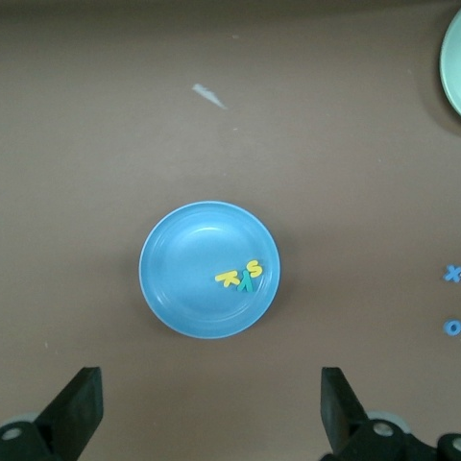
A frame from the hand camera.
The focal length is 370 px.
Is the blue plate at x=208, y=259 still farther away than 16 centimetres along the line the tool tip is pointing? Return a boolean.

true

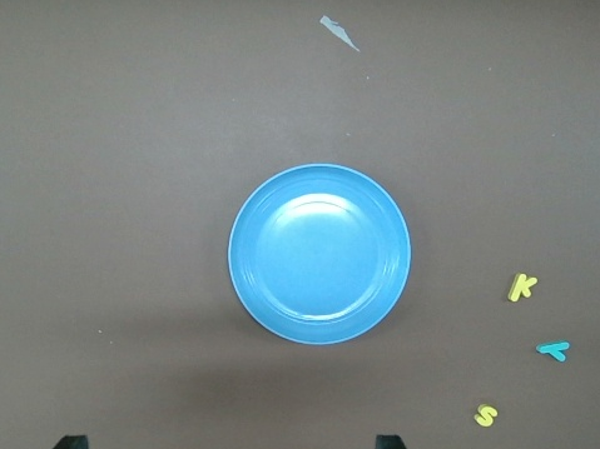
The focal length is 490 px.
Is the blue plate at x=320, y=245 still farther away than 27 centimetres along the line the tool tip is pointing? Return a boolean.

true

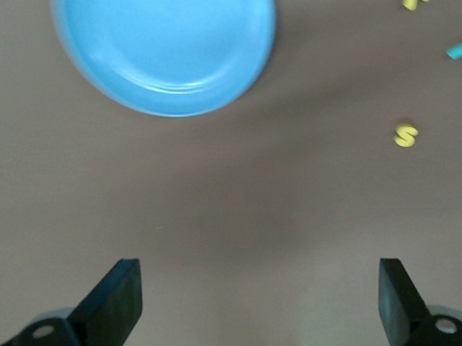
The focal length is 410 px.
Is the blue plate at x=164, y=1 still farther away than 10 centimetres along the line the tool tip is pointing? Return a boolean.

true

